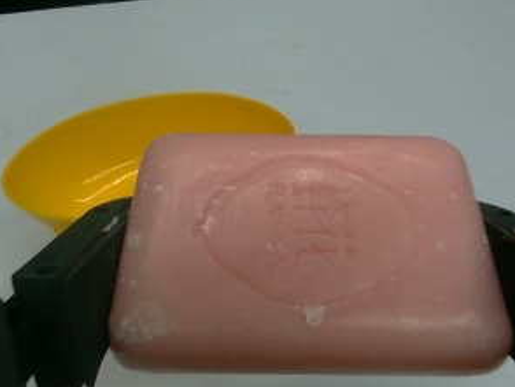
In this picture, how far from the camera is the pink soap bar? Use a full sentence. The camera is separated from the pink soap bar by 66 mm.
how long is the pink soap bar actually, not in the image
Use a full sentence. The real-world length of the pink soap bar comes to approximately 67 mm.
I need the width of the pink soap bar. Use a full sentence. A gripper closing on the pink soap bar needs an opening of about 44 mm.
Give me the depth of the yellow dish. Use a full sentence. From where the picture was taken, the yellow dish is about 182 mm away.
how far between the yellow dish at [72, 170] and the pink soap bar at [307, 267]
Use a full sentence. The 3D distance between the yellow dish at [72, 170] and the pink soap bar at [307, 267] comes to 153 mm.
